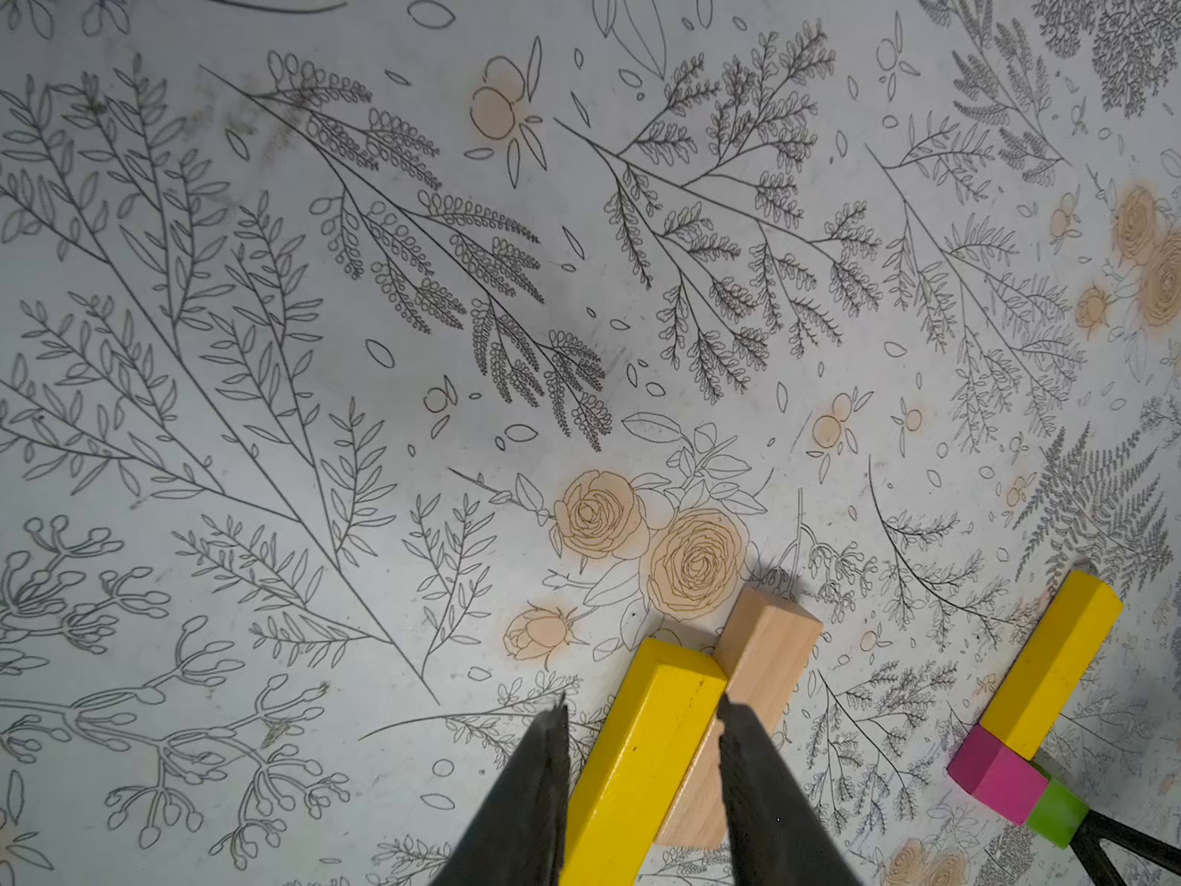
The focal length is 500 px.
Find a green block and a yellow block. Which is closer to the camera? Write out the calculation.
Green block: pixel (1058, 814), depth ≈ 29.3 cm
Yellow block: pixel (664, 706), depth ≈ 16.3 cm
Compare the depths: 16.3 < 29.3
Closer: yellow block
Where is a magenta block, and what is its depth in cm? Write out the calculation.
Pixel: (990, 767)
Opposite edges: (979, 800), (1015, 753)
Span in pixels = √((1015 - 979)² + (800 - 753)²) = 59 px
Physical span ≈ 2.9 cm
Depth = focal length × physical span / span in pixels = 500 × 2.9 / 59 = 24.6 cm
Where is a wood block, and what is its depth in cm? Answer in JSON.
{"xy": [773, 632], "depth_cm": 17.4}
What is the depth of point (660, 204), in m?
0.141
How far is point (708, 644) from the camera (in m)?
0.182
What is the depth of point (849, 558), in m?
0.199
